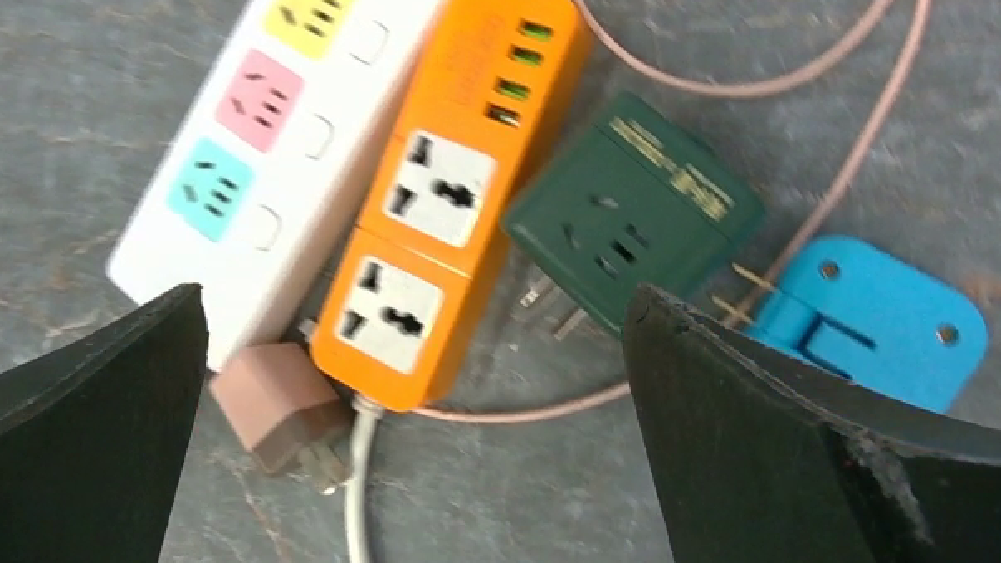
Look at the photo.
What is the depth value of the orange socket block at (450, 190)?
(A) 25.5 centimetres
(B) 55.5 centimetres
A
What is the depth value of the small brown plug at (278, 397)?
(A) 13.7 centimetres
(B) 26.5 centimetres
B
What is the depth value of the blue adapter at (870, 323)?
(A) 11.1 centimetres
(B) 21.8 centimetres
B
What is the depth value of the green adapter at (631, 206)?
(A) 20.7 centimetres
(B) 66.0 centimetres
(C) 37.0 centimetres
A
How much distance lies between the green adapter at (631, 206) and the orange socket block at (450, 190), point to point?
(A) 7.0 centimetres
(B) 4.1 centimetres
A
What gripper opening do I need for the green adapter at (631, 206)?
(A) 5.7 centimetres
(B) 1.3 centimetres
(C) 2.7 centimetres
A
